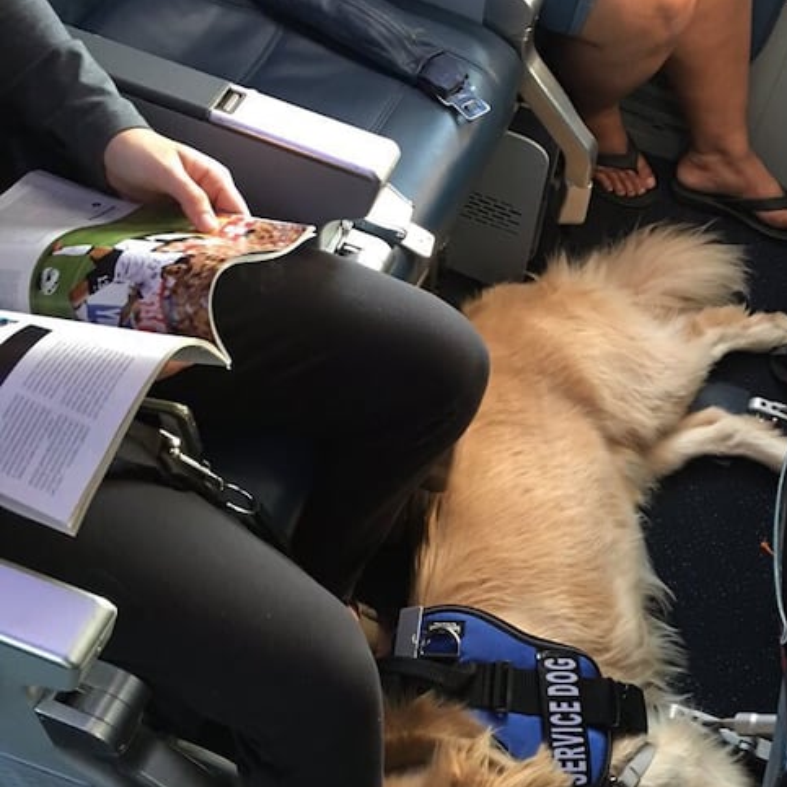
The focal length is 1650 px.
Q1. Who is nearer to the camera, the seat armrest @ (256,137) or the leash clip @ (204,476)?
A1. The leash clip

Q2. How far off is the blue seat cushion @ (323,74) from whoever took this picture? Answer in feet.
A2. About 5.6 ft

Q3. Would you say the golden retriever dog is behind point (357,302), depth-wise, from the camera's view?
A3. Yes

Q4. Is the distance from the camera to point (378,432) smaller than the distance from the camera to point (738,642)?
A4. Yes

Q5. What is the distance between the camera and point (59,214)? Answer in feet.
A5. About 4.5 ft

Q6. Please give distance of the blue seat cushion @ (323,74) from the golden retriever dog @ (606,605). Answer in feet.
A6. About 2.0 ft

